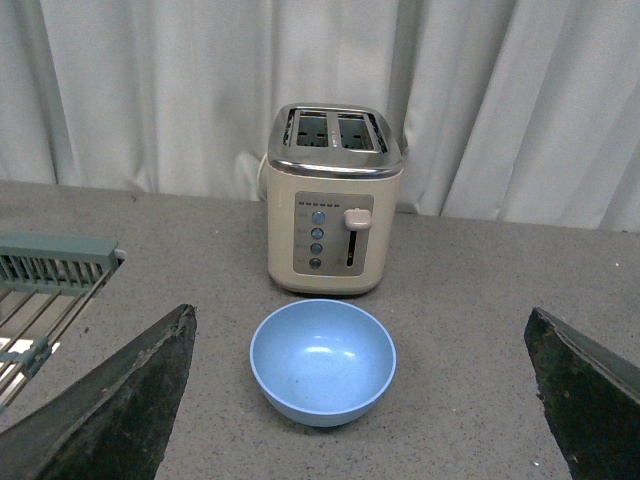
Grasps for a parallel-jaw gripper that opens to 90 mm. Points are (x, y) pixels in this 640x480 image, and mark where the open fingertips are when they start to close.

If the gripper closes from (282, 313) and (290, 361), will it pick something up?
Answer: Yes

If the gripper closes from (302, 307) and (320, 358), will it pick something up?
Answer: Yes

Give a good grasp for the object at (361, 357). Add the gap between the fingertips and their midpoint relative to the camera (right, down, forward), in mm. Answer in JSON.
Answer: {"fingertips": [[343, 373], [402, 378]], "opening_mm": 57, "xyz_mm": [52, 126, 387]}

